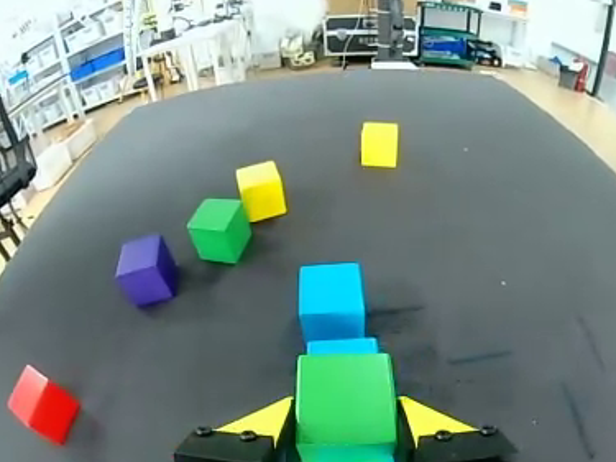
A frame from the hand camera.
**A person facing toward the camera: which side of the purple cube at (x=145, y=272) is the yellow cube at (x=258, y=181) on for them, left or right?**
left

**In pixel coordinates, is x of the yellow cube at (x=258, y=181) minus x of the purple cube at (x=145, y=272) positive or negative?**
positive

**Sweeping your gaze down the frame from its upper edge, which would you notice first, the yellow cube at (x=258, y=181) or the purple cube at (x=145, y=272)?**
the yellow cube

